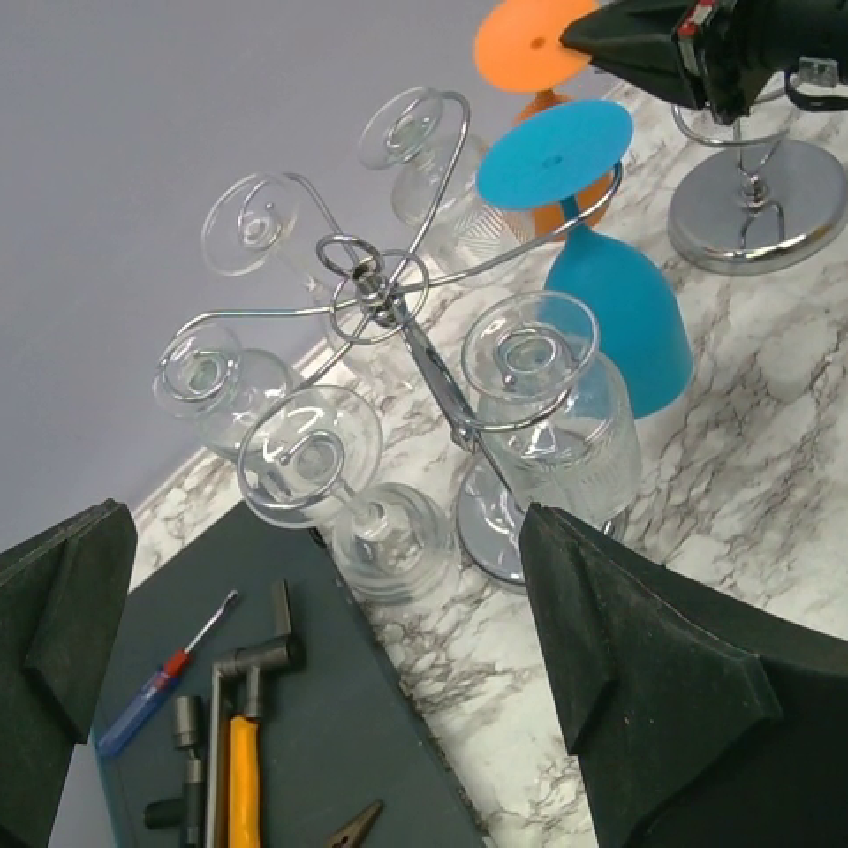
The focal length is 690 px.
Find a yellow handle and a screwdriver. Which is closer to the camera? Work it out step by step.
Yellow handle: pixel (242, 732), depth ≈ 57.3 cm
Screwdriver: pixel (152, 693), depth ≈ 63.6 cm
Compare the depths: 57.3 < 63.6
Answer: yellow handle
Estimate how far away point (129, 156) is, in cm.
60.2
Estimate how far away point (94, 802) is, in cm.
62.9
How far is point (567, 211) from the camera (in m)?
0.348
